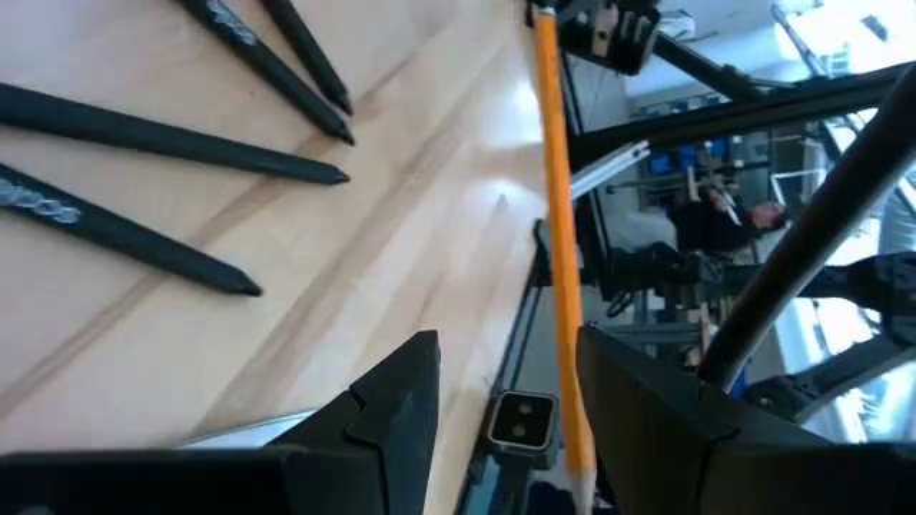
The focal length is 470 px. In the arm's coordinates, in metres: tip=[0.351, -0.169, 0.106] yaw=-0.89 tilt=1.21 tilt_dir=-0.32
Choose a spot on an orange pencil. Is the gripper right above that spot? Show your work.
Orange pencil: pixel (564, 265)
Where the gripper would land: (504, 343)
Offset right in the picture ≈ 0.025 m
Offset up in the picture ≈ 0.021 m
Picture right, in the arm's axes = (cos(yaw), sin(yaw)) = (cos(-0.89), sin(-0.89)) = (0.629, -0.777)
Picture up, in the arm's axes = (-sin(yaw), cos(yaw)) = (0.777, 0.629)
Move = offset right × picture right + offset up × picture up = 0.025 × (0.629, -0.777) + 0.021 × (0.777, 0.629) = (0.032, -0.006) m
Goal = tip + move = (0.351, -0.169) + (0.032, -0.006) = (0.383, -0.175) m
Distance to move = √(0.032² + (-0.006)²) = 0.033 m
Lined up (within 0.02 m)? 0.033 ≥ 0.02, so no
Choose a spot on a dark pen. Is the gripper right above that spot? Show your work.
Dark pen: pixel (33, 199)
Where the gripper would land: (504, 343)
Offset right in the picture ≈ -0.050 m
Offset up in the picture ≈ 0.035 m
Picture right, in the arm's axes = (cos(yaw), sin(yaw)) = (cos(-0.89), sin(-0.89)) = (0.629, -0.777)
Picture up, in the arm's axes = (-sin(yaw), cos(yaw)) = (0.777, 0.629)
Move = offset right × picture right + offset up × picture up = -0.050 × (0.629, -0.777) + 0.035 × (0.777, 0.629) = (-0.004, 0.061) m
Goal = tip + move = (0.351, -0.169) + (-0.004, 0.061) = (0.347, -0.108) m
Distance to move = √((-0.004)² + 0.061²) = 0.061 m
Lined up (within 0.02 m)? 0.061 ≥ 0.02, so no
